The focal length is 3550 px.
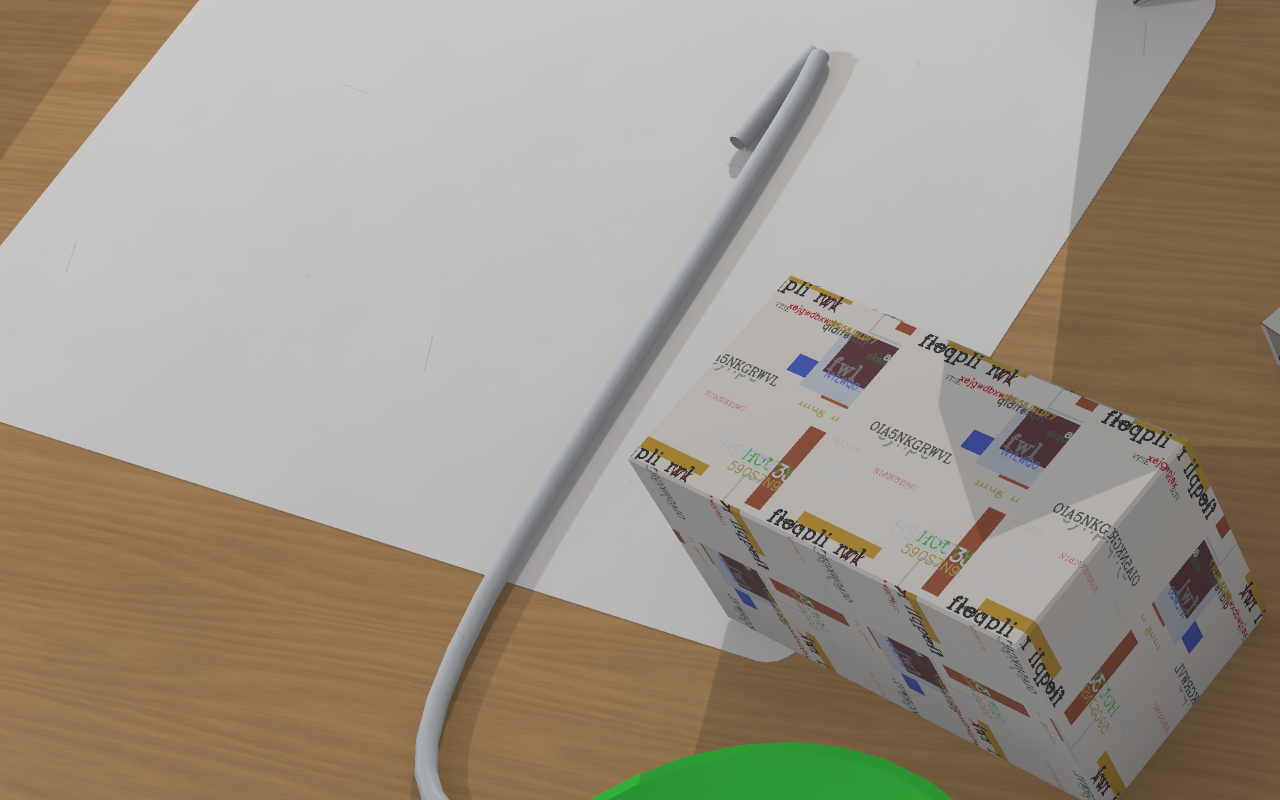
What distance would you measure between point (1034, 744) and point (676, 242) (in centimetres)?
24.7

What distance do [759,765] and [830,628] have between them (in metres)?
0.039

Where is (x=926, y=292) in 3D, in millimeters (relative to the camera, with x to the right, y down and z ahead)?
(79, -30, 978)

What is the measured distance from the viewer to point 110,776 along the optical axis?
3.231 feet

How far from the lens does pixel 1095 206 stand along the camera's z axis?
97.4cm

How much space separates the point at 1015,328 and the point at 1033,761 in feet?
0.496

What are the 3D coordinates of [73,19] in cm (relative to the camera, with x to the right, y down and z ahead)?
(-19.7, -13.2, 123.3)

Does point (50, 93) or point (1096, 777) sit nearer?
point (1096, 777)

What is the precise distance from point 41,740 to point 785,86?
288 mm

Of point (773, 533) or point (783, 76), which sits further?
point (783, 76)

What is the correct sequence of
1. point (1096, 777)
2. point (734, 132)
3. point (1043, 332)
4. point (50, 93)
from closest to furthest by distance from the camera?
point (1096, 777) < point (1043, 332) < point (734, 132) < point (50, 93)

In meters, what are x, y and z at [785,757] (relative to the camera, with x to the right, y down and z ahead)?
(0.035, 0.087, 0.863)

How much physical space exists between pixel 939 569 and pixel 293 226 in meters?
0.353

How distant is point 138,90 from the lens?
3.904ft

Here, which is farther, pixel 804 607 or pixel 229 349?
pixel 229 349

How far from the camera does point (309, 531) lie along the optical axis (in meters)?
1.017

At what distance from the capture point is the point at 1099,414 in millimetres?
830

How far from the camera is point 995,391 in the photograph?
848 millimetres

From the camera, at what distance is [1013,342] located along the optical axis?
95.3 cm

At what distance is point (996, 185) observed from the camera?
0.995 meters

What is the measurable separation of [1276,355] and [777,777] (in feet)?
0.560

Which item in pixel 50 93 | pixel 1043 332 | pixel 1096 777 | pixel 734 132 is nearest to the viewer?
pixel 1096 777

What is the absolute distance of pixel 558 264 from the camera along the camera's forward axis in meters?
1.047
